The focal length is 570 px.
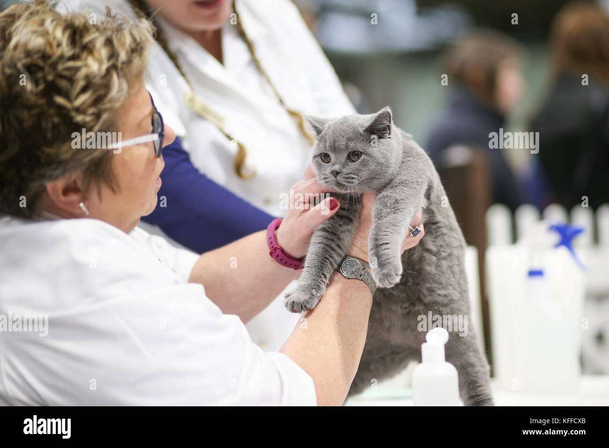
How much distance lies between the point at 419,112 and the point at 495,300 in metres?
6.74

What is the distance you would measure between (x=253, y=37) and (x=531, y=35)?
21.7 ft

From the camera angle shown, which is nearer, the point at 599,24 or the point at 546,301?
the point at 546,301

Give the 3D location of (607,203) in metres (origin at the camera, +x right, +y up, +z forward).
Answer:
(1.51, 0.10, 2.84)

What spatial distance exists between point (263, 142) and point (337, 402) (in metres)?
0.70

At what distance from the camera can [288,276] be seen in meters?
1.14

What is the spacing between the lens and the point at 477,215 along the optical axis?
2.03m

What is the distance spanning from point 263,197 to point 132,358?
729mm

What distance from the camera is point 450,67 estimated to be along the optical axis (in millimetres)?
3018

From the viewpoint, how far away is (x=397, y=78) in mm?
7645

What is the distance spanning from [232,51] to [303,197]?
537mm

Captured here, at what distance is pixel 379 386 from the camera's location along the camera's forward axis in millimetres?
1155

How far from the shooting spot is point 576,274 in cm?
139

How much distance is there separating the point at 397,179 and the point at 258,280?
0.37 m

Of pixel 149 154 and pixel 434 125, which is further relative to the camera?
pixel 434 125

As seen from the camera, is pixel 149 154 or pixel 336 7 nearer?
pixel 149 154

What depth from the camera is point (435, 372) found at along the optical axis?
837 millimetres

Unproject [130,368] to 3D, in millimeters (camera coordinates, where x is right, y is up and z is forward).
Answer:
(-217, -180, 708)

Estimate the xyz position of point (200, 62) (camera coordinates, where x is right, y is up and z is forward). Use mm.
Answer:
(-239, 370, 1302)

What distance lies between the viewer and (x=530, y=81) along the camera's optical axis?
7.39m

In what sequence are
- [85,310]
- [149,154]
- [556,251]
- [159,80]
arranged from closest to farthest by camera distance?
[85,310], [149,154], [159,80], [556,251]

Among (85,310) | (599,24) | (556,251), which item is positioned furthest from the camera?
(599,24)
